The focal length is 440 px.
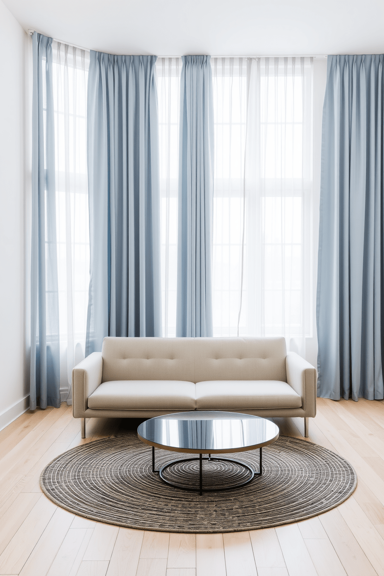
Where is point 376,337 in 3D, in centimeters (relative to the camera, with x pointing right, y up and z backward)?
(174, -46, -418)

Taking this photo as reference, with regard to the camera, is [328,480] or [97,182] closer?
[328,480]

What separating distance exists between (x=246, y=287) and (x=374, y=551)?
106 inches

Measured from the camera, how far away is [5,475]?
8.27 ft

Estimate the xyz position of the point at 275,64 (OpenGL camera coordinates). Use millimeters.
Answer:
(792, 2119, -4211)

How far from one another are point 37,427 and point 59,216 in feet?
5.96

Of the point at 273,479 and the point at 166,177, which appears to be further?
the point at 166,177

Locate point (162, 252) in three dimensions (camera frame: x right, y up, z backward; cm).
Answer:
(-28, 34, -422)

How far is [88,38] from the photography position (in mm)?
3857

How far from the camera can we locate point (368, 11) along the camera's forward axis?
11.3 feet

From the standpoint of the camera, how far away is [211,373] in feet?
11.6

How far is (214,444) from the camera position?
2234 millimetres

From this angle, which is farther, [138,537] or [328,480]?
[328,480]

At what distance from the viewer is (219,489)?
2336 mm

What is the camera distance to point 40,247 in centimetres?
388

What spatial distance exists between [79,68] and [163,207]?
4.84ft

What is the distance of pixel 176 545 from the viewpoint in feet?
6.08

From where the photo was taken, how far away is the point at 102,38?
12.6ft

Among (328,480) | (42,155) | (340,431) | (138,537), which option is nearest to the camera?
(138,537)

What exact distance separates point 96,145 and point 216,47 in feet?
4.59

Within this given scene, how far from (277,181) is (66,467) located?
10.0 feet

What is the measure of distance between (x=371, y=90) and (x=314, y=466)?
135 inches

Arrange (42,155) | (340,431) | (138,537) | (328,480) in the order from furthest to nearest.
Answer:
(42,155) → (340,431) → (328,480) → (138,537)
